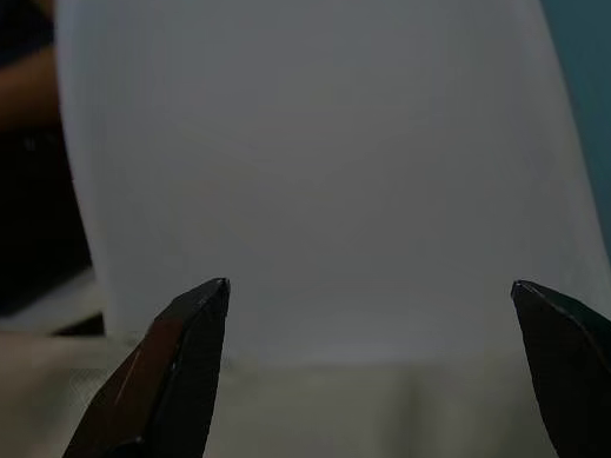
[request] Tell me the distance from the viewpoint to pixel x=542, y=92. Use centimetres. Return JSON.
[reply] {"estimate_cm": 27.3}
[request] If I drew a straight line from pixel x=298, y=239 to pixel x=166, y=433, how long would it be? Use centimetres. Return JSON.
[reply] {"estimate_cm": 25.3}
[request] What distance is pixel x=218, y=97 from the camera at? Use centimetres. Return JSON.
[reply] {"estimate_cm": 30.6}
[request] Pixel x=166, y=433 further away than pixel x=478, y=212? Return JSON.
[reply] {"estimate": false}
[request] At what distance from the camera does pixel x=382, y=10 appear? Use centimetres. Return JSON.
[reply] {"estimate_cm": 27.4}
